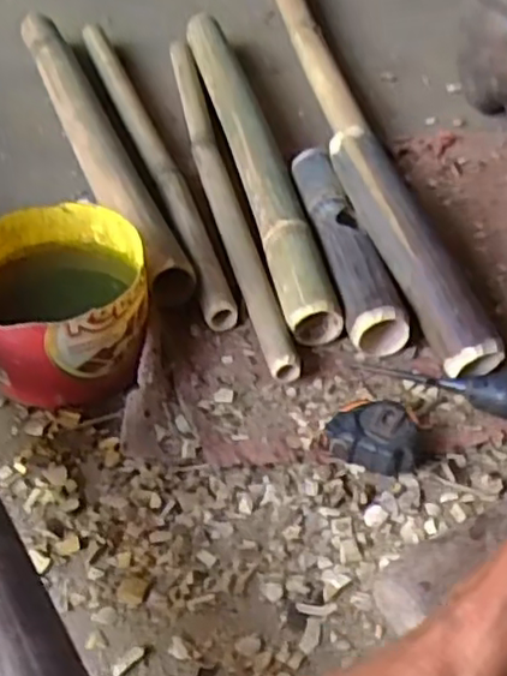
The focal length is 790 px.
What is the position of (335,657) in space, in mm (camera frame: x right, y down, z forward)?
(54, 210, 503)

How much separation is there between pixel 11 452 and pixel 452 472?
347mm

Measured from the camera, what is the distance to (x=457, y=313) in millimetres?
649

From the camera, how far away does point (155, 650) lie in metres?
0.508

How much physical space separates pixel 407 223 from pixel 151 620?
0.398 metres

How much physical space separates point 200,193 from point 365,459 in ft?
1.310

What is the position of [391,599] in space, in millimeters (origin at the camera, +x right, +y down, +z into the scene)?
(86, 165, 484)

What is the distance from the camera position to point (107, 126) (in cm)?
92.3

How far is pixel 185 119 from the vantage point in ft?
3.202

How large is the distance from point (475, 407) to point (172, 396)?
0.811 feet

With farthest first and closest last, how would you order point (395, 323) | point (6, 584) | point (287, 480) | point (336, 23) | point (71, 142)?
point (336, 23)
point (71, 142)
point (395, 323)
point (287, 480)
point (6, 584)

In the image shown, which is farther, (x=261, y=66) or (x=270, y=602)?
(x=261, y=66)

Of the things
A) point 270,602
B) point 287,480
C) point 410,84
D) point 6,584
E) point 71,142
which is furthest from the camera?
point 410,84

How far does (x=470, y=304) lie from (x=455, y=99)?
47.3cm

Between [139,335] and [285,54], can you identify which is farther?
[285,54]

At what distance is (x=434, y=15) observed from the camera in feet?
3.815

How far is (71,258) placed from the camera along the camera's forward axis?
0.727 metres

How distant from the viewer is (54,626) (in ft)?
1.342

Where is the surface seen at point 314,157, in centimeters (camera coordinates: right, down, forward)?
(6.2, -18.1, 82.1)

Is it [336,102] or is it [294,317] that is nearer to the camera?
[294,317]

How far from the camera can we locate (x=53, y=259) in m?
0.721

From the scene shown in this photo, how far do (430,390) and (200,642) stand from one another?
283 mm

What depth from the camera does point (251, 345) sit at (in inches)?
27.61
